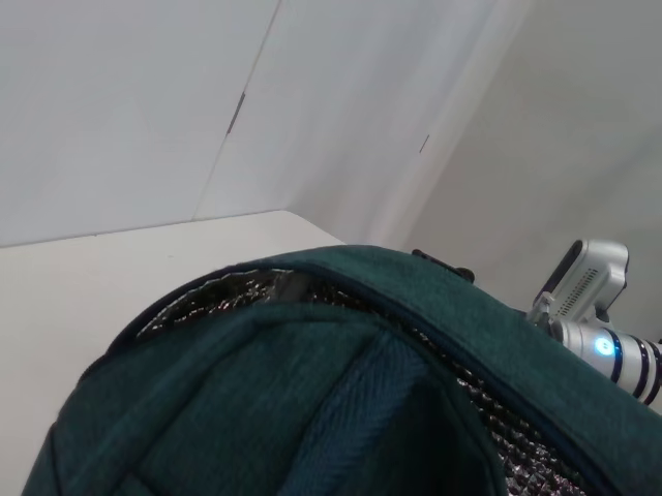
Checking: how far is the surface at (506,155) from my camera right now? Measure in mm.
Close to 1591 millimeters.

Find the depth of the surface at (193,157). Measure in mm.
596 millimeters or so.

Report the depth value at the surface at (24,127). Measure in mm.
408 millimeters or so.

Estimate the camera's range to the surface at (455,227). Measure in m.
I'd say 1.666 meters.

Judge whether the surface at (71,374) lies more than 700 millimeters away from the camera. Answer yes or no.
no

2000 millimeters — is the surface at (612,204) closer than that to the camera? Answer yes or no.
yes

